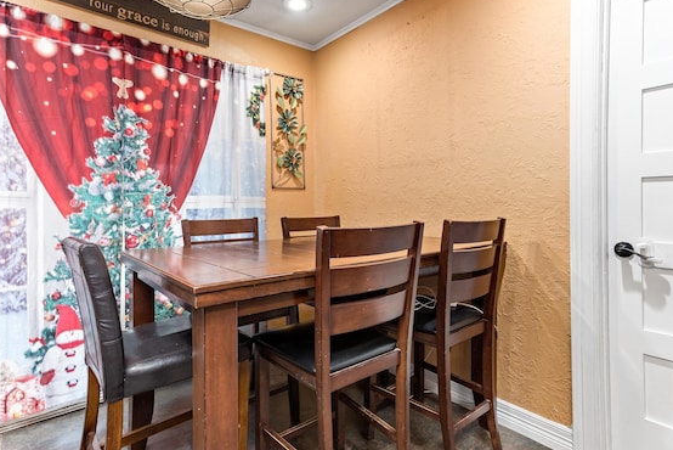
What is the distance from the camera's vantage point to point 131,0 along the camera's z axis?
227 cm

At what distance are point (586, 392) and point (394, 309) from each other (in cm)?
102

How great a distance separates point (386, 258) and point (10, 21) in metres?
2.21

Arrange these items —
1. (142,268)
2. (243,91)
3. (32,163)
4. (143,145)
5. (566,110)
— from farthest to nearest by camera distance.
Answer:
1. (243,91)
2. (143,145)
3. (32,163)
4. (566,110)
5. (142,268)

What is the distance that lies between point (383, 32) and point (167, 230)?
76.5 inches

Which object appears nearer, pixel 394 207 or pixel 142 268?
pixel 142 268

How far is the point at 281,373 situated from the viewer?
2563 millimetres

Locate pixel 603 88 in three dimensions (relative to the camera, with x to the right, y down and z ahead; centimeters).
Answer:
(111, -57, 155)

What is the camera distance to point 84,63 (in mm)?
2081

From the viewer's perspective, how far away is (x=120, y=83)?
2200 millimetres

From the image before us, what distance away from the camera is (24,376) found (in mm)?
1912

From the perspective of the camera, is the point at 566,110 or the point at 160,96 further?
the point at 160,96

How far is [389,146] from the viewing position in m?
2.52

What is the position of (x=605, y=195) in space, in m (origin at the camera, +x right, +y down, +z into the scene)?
(1.14, -0.13, 1.57)

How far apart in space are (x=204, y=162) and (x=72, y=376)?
1.45 meters

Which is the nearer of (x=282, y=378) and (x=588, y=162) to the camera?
(x=588, y=162)

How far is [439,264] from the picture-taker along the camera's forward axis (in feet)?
4.88

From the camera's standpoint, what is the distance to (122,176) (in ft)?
7.21

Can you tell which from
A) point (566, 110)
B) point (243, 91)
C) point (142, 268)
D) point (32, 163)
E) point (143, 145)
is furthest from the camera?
point (243, 91)

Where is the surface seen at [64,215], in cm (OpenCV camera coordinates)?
(-148, -5, 203)

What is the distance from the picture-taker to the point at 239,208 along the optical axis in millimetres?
2703

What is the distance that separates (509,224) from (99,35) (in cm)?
249

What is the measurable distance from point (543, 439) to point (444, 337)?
0.81m
